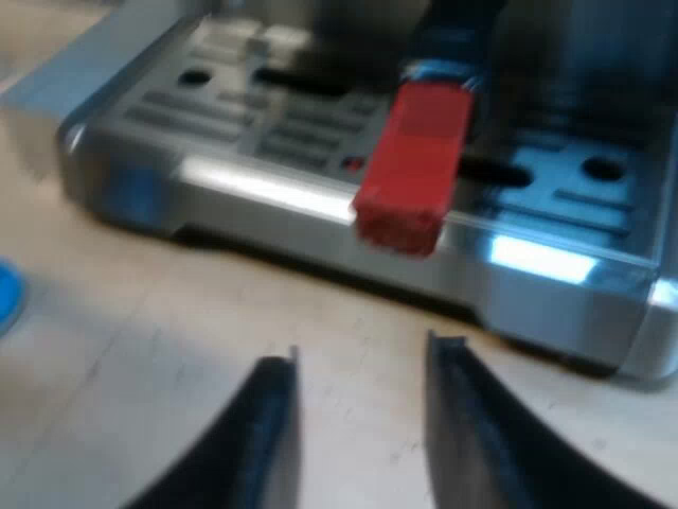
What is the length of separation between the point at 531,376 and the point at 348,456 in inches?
3.57

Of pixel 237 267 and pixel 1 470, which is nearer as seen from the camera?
pixel 1 470

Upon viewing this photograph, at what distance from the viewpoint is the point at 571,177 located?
11.77 inches

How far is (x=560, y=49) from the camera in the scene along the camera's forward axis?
33.7 cm

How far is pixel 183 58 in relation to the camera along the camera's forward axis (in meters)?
0.381

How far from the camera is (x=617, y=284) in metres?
0.260

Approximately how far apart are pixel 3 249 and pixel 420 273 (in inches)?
9.21

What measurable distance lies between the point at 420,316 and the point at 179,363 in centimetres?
11.7

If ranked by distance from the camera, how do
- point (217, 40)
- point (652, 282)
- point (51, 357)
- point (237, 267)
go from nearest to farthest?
point (652, 282) < point (51, 357) < point (237, 267) < point (217, 40)

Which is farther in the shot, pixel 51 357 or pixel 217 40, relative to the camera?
pixel 217 40

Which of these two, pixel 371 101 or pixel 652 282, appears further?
pixel 371 101

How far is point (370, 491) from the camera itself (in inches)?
10.21

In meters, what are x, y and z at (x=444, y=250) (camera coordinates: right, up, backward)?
(0.042, 0.007, -0.281)

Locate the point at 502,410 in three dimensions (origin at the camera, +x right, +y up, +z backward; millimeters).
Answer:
(21, -20, -89)

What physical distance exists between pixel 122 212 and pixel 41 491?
5.73 inches

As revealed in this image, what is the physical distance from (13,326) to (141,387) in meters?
0.081

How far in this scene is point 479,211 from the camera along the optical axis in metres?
0.288

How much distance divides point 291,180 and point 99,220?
0.136 meters

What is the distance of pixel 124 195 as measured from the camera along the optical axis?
34.0 cm

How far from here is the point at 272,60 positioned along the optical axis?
14.83 inches

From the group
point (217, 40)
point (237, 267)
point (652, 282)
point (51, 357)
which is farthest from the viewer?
point (217, 40)

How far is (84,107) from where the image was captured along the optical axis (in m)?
0.358

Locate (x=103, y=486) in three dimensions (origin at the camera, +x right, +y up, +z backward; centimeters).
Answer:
(-10.0, -8.9, -26.5)
